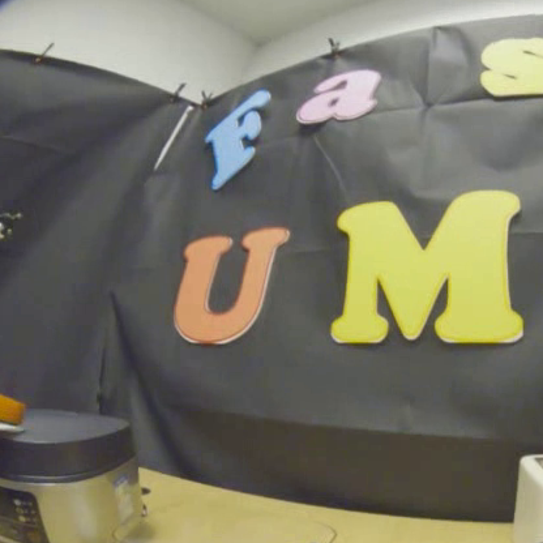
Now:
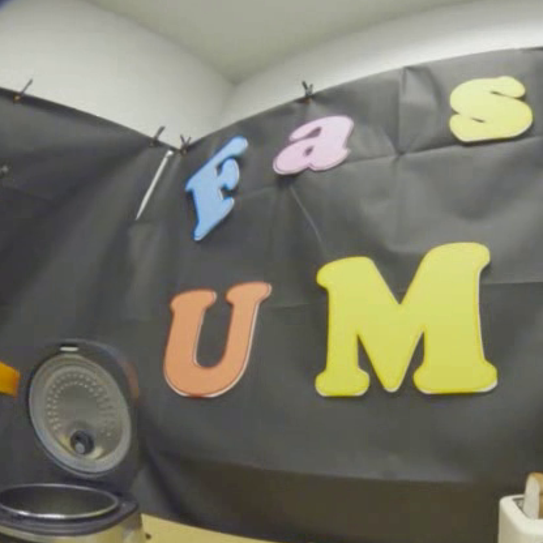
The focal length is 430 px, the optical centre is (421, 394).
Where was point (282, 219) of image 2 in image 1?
[304, 167]
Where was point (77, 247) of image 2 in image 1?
[90, 197]
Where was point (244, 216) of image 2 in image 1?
[264, 164]
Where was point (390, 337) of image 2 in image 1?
[412, 283]
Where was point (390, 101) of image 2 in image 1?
[420, 57]
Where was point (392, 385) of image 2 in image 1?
[412, 333]
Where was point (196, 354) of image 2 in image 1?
[208, 300]
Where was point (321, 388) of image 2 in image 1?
[337, 334]
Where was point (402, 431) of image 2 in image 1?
[420, 381]
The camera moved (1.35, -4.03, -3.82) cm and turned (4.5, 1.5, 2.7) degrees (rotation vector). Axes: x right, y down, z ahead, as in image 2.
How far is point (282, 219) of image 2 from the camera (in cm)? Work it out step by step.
Match in image 1: (304, 167)
Lens distortion: too large to triangulate
Depth by eye ≈ 91.8 cm
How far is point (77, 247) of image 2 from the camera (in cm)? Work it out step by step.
Match in image 1: (90, 197)
Lens distortion: too large to triangulate
Depth by eye ≈ 89.6 cm
